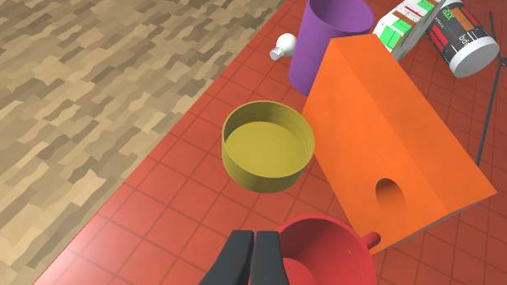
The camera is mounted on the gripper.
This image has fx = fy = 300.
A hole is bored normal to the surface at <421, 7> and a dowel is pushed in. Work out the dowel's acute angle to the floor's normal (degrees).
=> 0°
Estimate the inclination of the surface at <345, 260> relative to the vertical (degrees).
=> 0°
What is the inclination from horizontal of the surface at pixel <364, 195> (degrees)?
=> 90°
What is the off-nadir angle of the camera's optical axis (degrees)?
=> 35°
